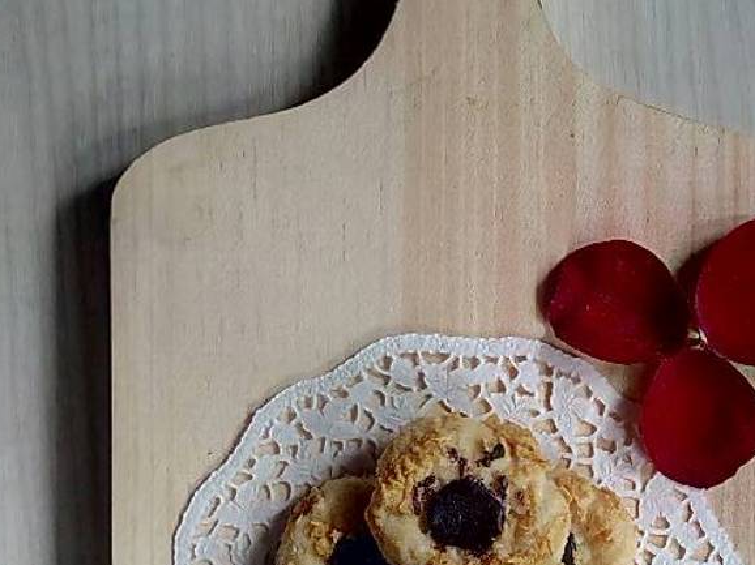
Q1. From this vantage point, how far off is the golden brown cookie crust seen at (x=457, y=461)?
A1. 51.5 cm

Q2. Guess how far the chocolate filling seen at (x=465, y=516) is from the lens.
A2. 51.1 cm

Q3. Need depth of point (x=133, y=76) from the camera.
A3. 57.1 cm

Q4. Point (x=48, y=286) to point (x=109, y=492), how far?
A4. 5.9 cm

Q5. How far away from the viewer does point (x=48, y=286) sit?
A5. 57.0 cm

